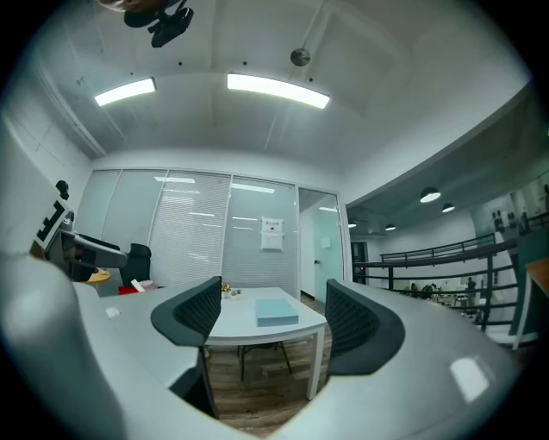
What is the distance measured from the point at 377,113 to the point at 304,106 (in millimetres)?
1295

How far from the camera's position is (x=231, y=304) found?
0.896 m

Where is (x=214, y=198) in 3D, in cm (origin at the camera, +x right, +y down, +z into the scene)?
(-88.6, -32.1, 180.3)

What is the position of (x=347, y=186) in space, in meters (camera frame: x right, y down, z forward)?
(1.461, -0.657, 2.365)

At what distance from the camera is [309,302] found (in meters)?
2.705

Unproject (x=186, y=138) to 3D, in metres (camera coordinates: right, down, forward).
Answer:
(-1.619, -1.493, 1.892)

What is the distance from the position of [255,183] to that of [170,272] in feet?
5.893

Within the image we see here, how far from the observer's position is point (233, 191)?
1901mm

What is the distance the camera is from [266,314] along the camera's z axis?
67.2 cm

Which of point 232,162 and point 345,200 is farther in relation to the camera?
point 345,200

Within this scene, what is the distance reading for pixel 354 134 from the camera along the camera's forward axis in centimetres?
208.5

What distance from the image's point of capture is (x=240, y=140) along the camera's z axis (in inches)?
84.37

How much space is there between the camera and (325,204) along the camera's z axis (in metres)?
2.670

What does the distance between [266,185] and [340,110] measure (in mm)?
1915

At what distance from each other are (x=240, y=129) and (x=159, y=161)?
62.48 inches

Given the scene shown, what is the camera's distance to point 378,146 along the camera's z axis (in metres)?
1.630

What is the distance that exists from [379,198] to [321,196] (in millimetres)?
2855

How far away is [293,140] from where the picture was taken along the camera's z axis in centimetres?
244.4

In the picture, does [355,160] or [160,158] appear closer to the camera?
[160,158]

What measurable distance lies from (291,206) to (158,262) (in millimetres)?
2144

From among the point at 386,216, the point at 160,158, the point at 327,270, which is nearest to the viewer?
the point at 160,158

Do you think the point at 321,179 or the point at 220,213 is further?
the point at 321,179

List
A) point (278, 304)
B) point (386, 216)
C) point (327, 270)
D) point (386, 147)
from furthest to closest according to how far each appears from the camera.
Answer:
point (386, 216), point (327, 270), point (386, 147), point (278, 304)
